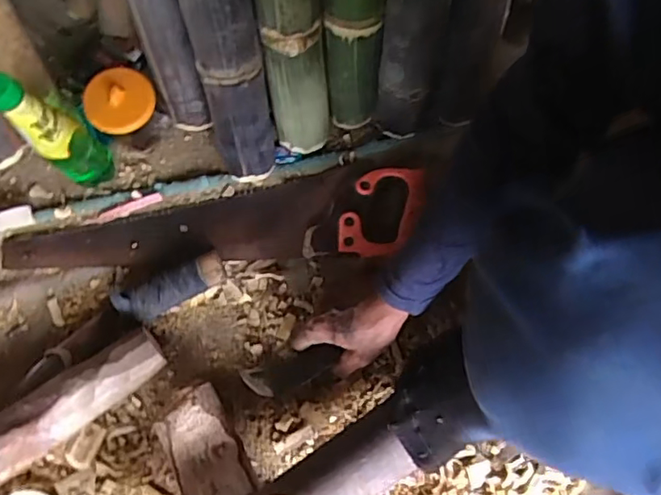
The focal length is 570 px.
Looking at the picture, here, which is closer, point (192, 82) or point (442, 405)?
point (442, 405)

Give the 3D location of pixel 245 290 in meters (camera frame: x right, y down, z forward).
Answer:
(-0.101, 0.051, 0.675)

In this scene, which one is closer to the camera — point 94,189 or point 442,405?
point 442,405

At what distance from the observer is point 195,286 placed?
65.0cm

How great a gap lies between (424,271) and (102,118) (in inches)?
15.22

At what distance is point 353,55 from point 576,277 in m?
0.500

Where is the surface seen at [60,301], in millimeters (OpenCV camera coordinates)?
(-315, 63, 663)

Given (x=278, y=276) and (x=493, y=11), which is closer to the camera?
(x=493, y=11)

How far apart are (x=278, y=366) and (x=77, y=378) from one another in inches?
8.31

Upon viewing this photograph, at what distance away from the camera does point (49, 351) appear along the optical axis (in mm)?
637

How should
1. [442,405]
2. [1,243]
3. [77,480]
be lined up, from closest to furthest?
1. [442,405]
2. [77,480]
3. [1,243]

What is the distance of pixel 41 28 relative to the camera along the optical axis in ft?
2.401

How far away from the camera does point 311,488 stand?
0.530 m

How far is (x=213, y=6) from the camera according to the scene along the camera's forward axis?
0.508 meters

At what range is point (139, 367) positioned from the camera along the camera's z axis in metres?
0.605

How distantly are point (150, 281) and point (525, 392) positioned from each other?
535 millimetres

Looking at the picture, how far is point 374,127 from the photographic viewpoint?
0.713m

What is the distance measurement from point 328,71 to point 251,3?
139 mm

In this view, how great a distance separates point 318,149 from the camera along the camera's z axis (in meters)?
0.707

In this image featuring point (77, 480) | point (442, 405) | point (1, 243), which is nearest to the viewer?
point (442, 405)

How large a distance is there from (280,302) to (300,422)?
0.452 feet

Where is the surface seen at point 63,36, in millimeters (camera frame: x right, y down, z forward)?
(-352, -278, 748)

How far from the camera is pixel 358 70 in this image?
0.638 metres
